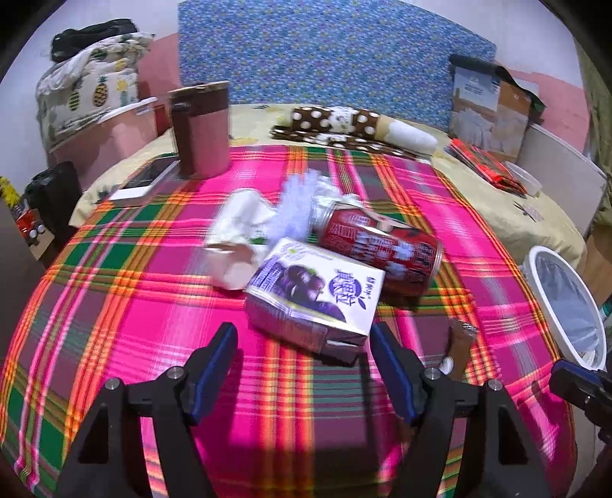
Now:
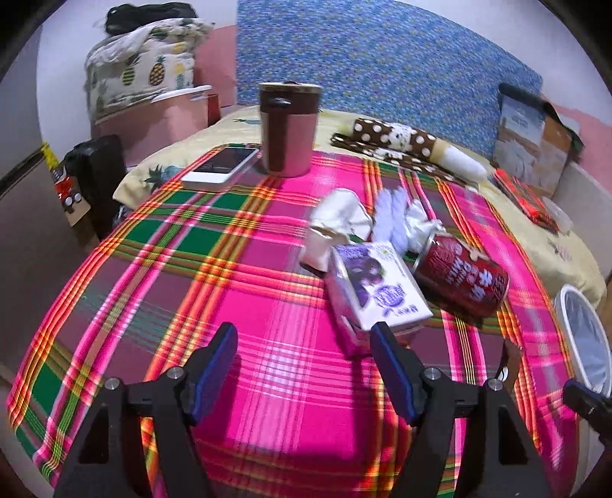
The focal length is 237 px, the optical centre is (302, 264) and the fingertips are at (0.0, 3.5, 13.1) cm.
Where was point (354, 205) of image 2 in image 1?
[255, 204]
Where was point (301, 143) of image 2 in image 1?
[213, 142]
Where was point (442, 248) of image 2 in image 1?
[341, 223]
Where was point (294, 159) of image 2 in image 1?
[208, 159]
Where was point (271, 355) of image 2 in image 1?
[161, 358]
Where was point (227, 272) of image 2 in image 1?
[134, 282]
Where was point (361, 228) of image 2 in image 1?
[268, 226]
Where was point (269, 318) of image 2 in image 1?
[164, 322]
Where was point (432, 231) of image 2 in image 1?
[331, 207]
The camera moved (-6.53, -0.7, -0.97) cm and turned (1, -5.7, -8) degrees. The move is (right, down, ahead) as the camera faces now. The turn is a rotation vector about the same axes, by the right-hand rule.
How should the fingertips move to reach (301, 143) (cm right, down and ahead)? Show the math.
In image 1: (213, 142)
Lens distortion: too large to triangulate
Depth by eye: about 28.6 cm
Right of the camera: about -0.1 cm
Down from the camera: about -16.1 cm
Offset = (right, down, depth) - fingertips = (-0.1, -16.1, 28.6) - (0.0, 3.5, 13.1) = (-0.1, -19.6, 15.5) cm
Is that point where the fingertips would close? no
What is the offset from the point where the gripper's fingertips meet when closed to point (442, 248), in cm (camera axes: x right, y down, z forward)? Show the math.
In image 1: (341, 223)
Lens distortion: too large to triangulate
Depth by eye: about 16.2 cm
Right of the camera: about 11.0 cm
Down from the camera: about -1.3 cm
Offset = (right, down, depth) - fingertips = (11.0, -1.3, 16.2) - (0.0, 3.5, 13.1) = (11.0, -4.8, 3.1) cm
Is that point where the fingertips would close? no
